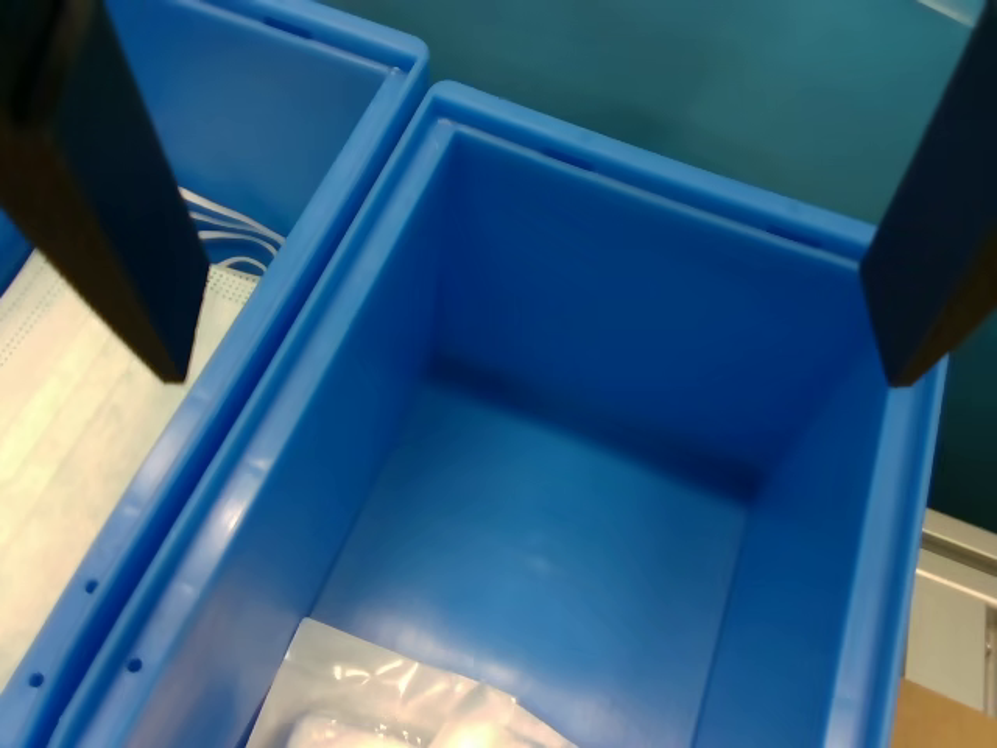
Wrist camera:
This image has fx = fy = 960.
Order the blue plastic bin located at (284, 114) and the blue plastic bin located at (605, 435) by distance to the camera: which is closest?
blue plastic bin located at (284, 114)
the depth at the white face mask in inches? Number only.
13.2
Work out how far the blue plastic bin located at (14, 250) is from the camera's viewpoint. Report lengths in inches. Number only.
14.5
